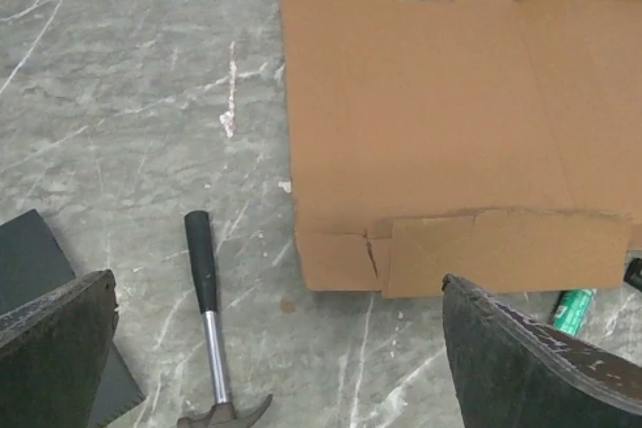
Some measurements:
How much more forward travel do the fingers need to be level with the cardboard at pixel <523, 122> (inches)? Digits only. 12.2
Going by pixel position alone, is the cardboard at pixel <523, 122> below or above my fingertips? above
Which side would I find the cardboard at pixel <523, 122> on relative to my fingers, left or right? right
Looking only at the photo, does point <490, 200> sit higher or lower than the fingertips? higher
